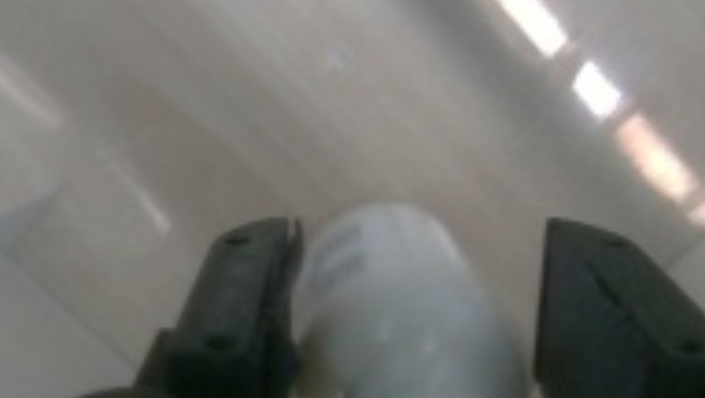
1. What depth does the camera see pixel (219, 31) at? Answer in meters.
0.142 m
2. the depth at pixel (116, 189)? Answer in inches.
5.8 in
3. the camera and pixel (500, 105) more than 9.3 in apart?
No
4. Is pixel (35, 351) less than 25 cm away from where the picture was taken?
Yes
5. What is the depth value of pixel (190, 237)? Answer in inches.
5.9 in
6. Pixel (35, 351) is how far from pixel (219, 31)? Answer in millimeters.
71 mm
